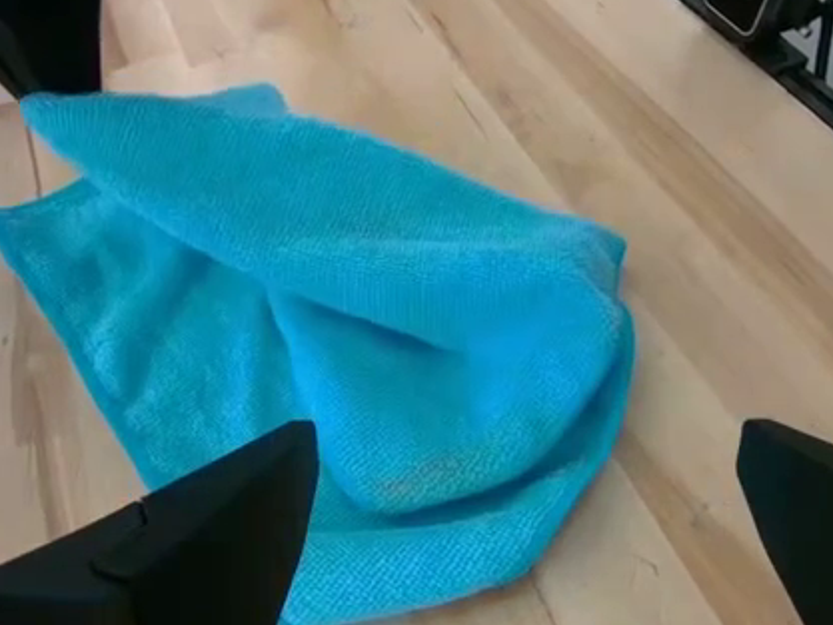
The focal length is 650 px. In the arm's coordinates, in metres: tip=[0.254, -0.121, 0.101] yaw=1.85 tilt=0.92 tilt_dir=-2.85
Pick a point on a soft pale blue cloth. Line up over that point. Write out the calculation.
Soft pale blue cloth: at (278, 276)
Where the gripper would land: (516, 583)
Gap right in the picture ≈ -0.080 m
Gap up in the picture ≈ 0.097 m
Picture right, in the arm's axes = (cos(yaw), sin(yaw)) = (cos(1.85), sin(1.85)) = (-0.276, 0.961)
Picture up, in the arm's axes = (-sin(yaw), cos(yaw)) = (-0.961, -0.276)
Move = gap right * picture right + gap up * picture up = -0.080 * (-0.276, 0.961) + 0.097 * (-0.961, -0.276) = (-0.071, -0.104) m
Target = tip + move = (0.254, -0.121) + (-0.071, -0.104) = (0.183, -0.225) m
Length of the move = sqrt((-0.071)^2 + (-0.104)^2) = 0.126 m
Lined up before moving (within 0.02 m)? 0.126 >= 0.02, so no
